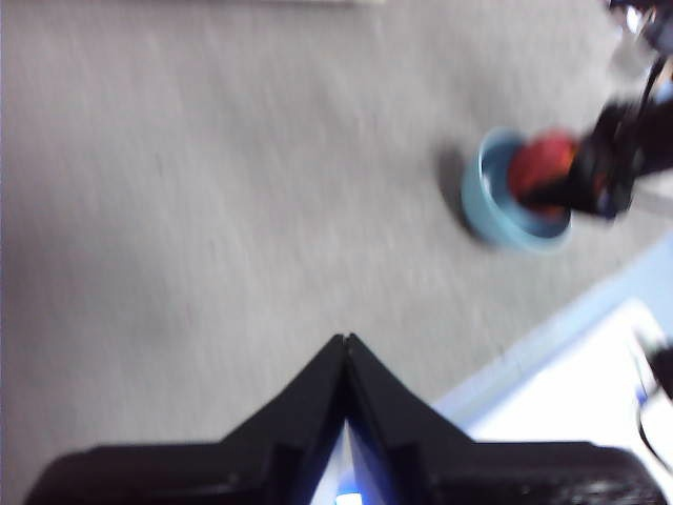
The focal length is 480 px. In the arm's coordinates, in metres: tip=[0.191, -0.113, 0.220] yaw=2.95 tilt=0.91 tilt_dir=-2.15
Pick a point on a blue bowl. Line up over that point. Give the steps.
Blue bowl: at (496, 216)
Where the gripper would land: (196, 443)
Gap right in the picture ≈ 0.235 m
Gap up in the picture ≈ 0.195 m
Picture right, in the arm's axes = (cos(yaw), sin(yaw)) = (cos(2.95), sin(2.95)) = (-0.982, 0.190)
Picture up, in the arm's axes = (-sin(yaw), cos(yaw)) = (-0.190, -0.982)
Move = gap right × picture right + gap up × picture up = 0.235 × (-0.982, 0.190) + 0.195 × (-0.190, -0.982) = (-0.268, -0.147) m
Target = tip + move = (0.191, -0.113) + (-0.268, -0.147) = (-0.077, -0.260) m
Distance to move = √((-0.268)² + (-0.147)²) = 0.306 m
Lined up already (within 0.02 m)? 0.306 ≥ 0.02, so no
